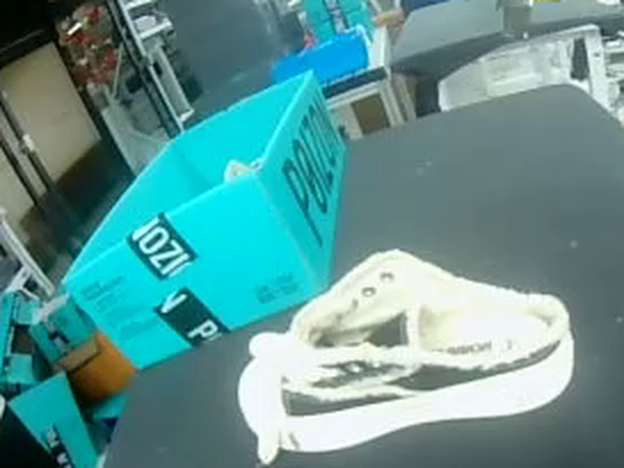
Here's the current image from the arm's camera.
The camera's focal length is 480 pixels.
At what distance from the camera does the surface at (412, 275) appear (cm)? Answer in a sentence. From where the picture was taken, the surface at (412, 275) is about 32.6 cm away.
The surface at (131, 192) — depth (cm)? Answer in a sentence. The surface at (131, 192) sits 70.0 cm from the camera.
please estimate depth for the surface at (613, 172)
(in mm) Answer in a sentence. From where the picture was taken, the surface at (613, 172) is about 459 mm away.
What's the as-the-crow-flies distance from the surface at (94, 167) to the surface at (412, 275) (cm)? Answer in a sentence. The estimated distance from the surface at (412, 275) to the surface at (94, 167) is 391.1 cm.
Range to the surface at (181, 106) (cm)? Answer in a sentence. From the lens, the surface at (181, 106) is about 392.0 cm away.
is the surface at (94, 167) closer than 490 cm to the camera Yes
